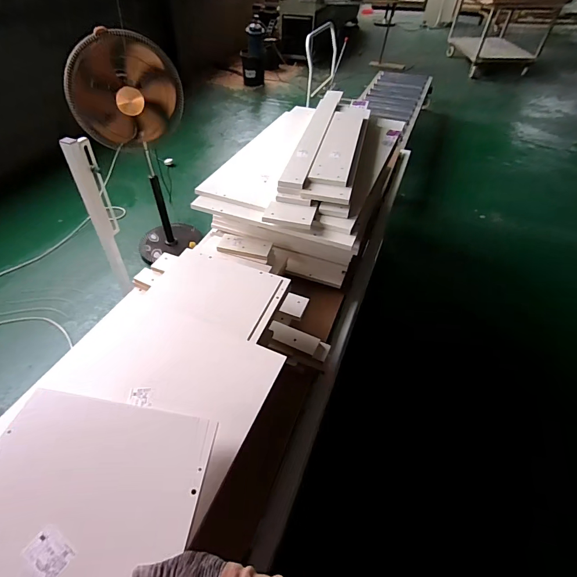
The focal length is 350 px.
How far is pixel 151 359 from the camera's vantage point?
850 mm

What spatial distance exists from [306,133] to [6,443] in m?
1.283

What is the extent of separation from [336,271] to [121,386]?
2.521ft

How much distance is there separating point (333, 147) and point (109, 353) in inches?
39.25

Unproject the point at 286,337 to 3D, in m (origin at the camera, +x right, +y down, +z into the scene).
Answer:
(-0.008, 0.134, 0.970)

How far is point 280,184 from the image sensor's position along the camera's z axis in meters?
1.080

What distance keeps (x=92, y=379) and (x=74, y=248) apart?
5.389 feet

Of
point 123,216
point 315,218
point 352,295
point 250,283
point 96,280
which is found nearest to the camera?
point 250,283

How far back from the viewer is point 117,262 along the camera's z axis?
1.402 m

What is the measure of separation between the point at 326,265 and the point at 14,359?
1556mm

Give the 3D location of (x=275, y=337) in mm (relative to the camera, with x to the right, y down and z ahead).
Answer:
(-37, 133, 966)

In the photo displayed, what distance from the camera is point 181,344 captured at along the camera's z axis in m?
0.891

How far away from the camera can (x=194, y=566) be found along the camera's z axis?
0.416m

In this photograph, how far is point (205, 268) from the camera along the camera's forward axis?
0.925 meters

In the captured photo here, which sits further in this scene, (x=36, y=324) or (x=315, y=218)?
(x=36, y=324)

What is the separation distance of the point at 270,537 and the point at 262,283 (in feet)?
1.942

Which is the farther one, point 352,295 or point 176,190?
point 176,190

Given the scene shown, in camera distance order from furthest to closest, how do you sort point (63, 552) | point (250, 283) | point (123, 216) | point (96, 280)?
point (123, 216)
point (96, 280)
point (250, 283)
point (63, 552)

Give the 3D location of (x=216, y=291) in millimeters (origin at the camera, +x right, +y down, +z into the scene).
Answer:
(-197, 6, 935)

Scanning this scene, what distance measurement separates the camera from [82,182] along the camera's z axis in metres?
1.108

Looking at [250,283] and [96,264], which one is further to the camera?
[96,264]

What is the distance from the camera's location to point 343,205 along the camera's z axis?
3.510 feet

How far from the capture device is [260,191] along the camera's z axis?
1189 millimetres
